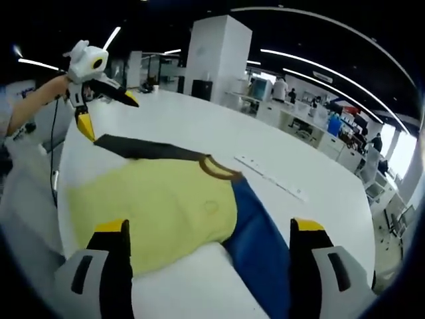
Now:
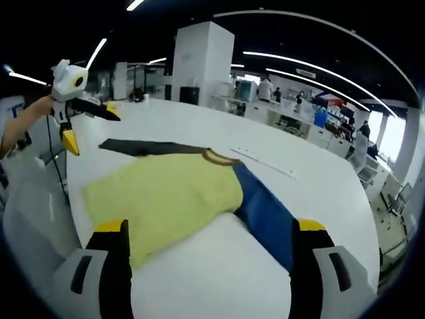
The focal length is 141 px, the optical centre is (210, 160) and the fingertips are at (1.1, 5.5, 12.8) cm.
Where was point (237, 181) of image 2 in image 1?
[233, 201]
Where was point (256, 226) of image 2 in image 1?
[244, 263]
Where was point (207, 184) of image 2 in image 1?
[198, 202]
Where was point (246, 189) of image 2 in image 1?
[242, 212]
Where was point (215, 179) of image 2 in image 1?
[209, 195]
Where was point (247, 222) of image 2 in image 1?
[235, 256]
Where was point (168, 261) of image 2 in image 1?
[149, 285]
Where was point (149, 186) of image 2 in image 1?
[133, 197]
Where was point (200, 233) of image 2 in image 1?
[182, 263]
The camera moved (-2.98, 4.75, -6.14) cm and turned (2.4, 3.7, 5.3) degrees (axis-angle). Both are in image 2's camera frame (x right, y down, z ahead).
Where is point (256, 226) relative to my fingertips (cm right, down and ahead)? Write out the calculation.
Same point in image 1: (244, 263)
Lens distortion: too large to triangulate
Depth ≈ 25.4 cm
Right of the camera ≈ 9.5 cm
Down from the camera ≈ 13.6 cm
Offset = (right, down, depth) - fingertips = (9.5, 13.6, 25.4) - (1.1, 5.5, 12.8) = (8.4, 8.1, 12.6) cm
Is that point where the fingertips would close? no
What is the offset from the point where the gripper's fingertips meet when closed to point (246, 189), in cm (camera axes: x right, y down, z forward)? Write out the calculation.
Same point in image 1: (242, 212)
Lens distortion: too large to triangulate
Depth ≈ 35.5 cm
Right of the camera ≈ 9.4 cm
Down from the camera ≈ 7.5 cm
Offset = (right, down, depth) - fingertips = (9.4, 7.5, 35.5) - (1.1, 5.5, 12.8) = (8.3, 2.0, 22.7) cm
Is that point where the fingertips would close? no
